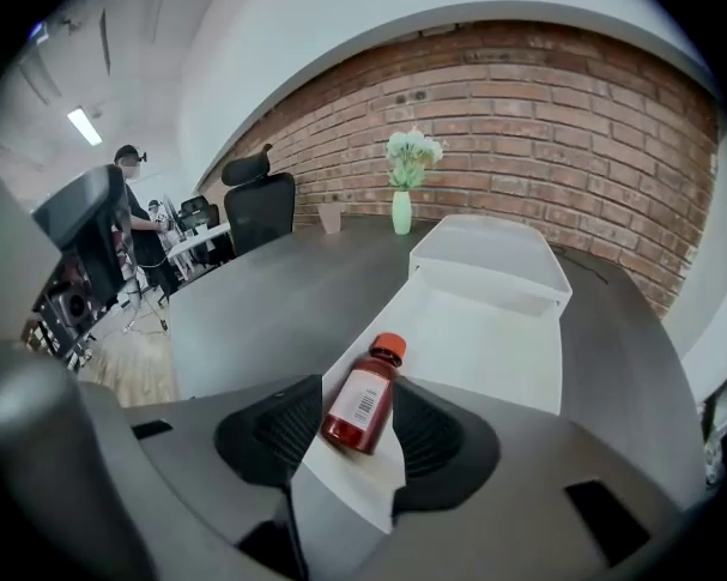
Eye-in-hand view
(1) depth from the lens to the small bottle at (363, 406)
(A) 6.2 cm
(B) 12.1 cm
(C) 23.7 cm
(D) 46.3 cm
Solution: (B)
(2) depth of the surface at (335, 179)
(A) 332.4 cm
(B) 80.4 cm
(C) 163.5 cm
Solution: (B)
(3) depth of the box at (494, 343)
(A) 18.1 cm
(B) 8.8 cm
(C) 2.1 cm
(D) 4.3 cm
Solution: (A)
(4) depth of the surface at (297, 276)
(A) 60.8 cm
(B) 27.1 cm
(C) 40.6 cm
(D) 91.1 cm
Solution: (C)
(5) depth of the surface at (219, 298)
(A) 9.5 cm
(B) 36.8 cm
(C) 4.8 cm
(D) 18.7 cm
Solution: (B)
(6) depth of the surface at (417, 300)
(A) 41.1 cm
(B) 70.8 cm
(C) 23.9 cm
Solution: (C)
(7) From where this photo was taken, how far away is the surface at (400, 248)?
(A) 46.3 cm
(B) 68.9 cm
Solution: (A)
